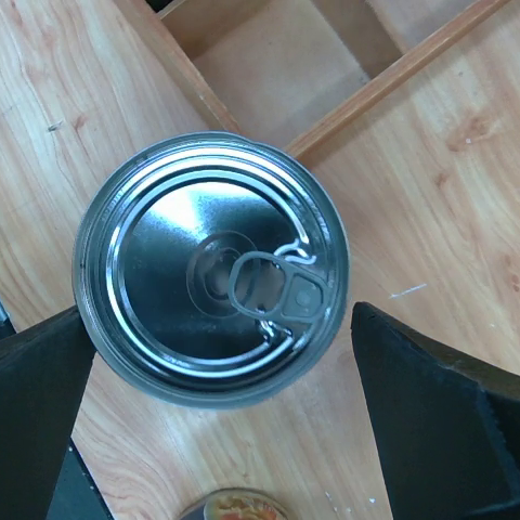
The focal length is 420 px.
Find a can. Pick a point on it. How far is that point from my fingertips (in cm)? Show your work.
Where the fingertips would meet: pixel (224, 312), depth ~ 14.9 cm
Can: pixel (210, 268), depth ~ 12.8 cm
Ahead = object depth - fingertip depth = 12.8 - 14.9 = -2.1 cm
Right of the fingertips ~ -0.3 cm
Down from the fingertips ~ -1.6 cm
Straight-line distance = sqrt(ahead**2 + right**2 + down**2) = sqrt((-2.1)**2 + (-0.3)**2 + (-1.6)**2) = 2.7 cm
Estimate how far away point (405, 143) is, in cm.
23.7
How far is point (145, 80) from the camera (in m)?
0.237
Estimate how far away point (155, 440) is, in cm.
24.2
